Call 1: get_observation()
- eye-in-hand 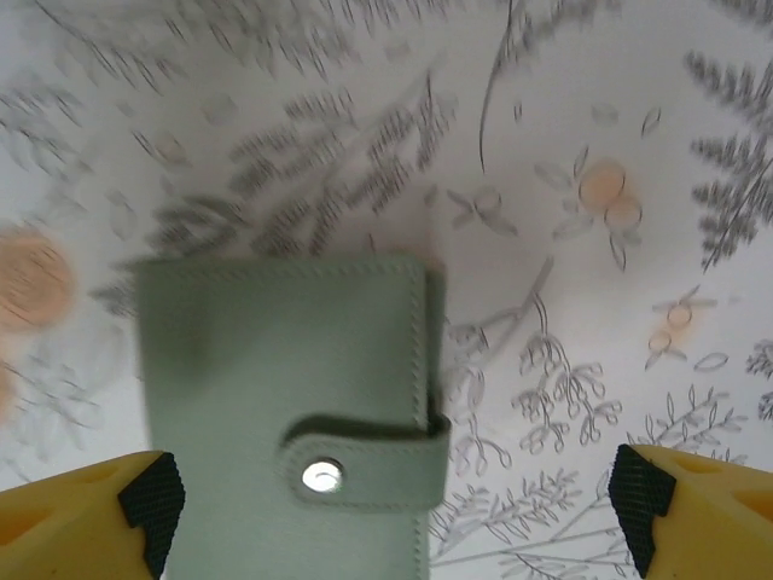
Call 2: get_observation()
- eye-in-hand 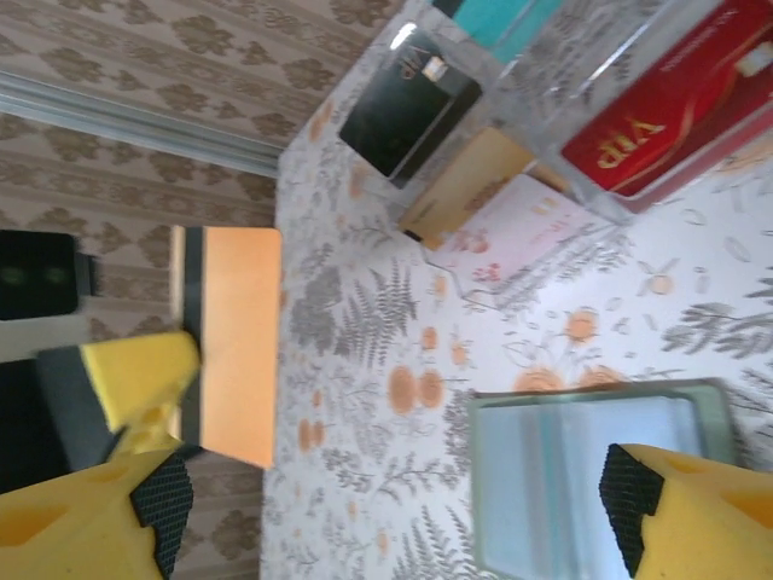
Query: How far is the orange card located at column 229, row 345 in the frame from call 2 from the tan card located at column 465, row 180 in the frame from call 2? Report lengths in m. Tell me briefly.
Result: Estimated: 0.154 meters.
